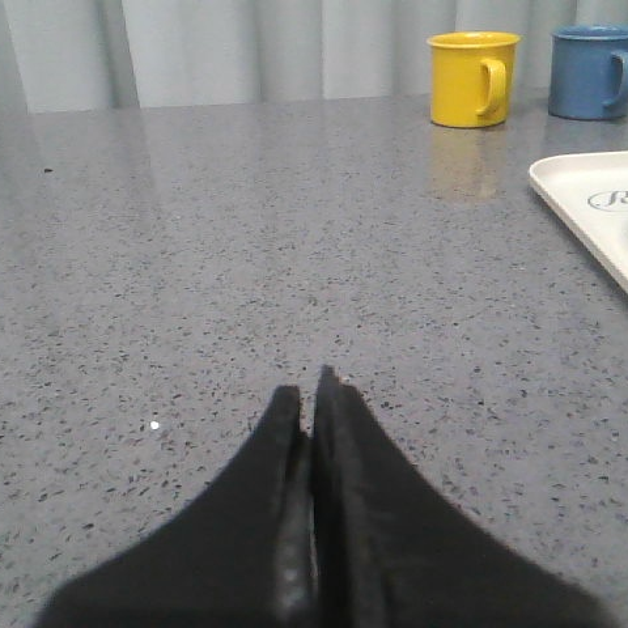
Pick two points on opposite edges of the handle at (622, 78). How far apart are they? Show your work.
Physical size ≈ 4.1 cm
Edge pixels: (619, 104), (627, 51)
Size in pixels = sqrt((627 - 619)^2 + (104 - 51)^2) = 54 px
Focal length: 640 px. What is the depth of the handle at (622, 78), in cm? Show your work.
Depth = focal length * physical size / size in pixels = 640 * 4.1 / 54 = 48.6 cm
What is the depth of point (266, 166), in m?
0.484
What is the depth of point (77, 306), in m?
0.303
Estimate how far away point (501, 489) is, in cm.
18.9
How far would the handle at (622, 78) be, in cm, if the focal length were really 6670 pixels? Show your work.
Depth = focal length * physical size / size in pixels = 6670 * 4.1 / 54 = 506.4 cm
